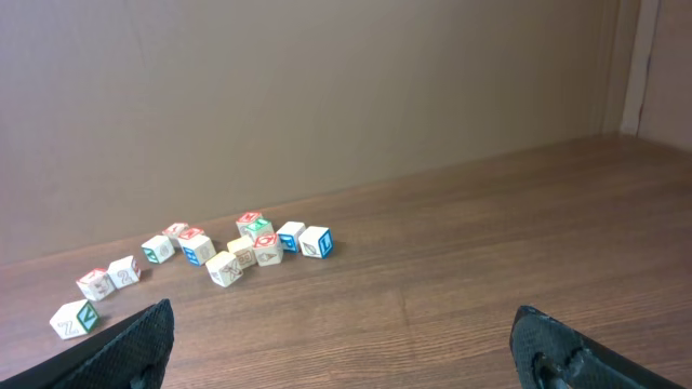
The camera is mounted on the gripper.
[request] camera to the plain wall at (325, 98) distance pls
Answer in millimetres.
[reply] 571 mm
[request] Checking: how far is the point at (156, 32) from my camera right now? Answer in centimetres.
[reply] 51 cm
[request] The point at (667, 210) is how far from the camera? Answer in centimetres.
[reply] 40 cm
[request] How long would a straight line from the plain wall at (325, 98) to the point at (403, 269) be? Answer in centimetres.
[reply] 31 cm
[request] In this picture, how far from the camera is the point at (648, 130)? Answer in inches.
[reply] 23 in
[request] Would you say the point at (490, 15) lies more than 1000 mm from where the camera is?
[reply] No
